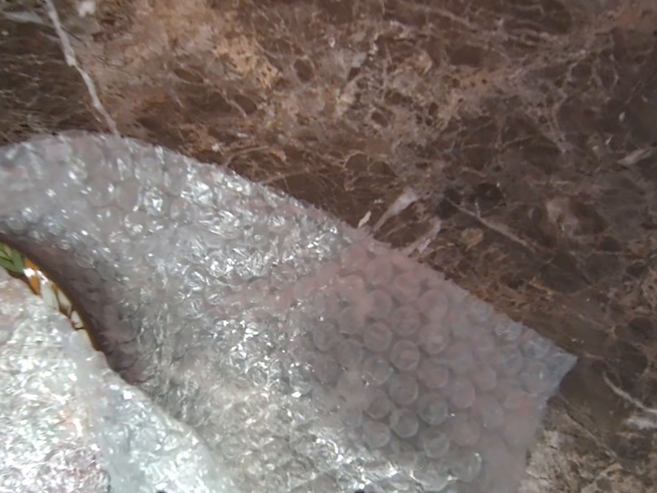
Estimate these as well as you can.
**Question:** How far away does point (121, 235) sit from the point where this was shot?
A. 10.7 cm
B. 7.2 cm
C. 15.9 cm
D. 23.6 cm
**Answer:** C. 15.9 cm

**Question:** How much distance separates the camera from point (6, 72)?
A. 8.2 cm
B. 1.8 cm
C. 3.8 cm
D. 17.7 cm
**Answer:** D. 17.7 cm

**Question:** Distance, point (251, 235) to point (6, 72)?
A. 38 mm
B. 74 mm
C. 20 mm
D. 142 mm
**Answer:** D. 142 mm

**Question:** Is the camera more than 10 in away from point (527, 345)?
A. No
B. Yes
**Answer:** A. No

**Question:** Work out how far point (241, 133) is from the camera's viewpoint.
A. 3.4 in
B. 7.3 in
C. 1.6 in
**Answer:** B. 7.3 in

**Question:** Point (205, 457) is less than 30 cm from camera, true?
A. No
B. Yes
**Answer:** B. Yes

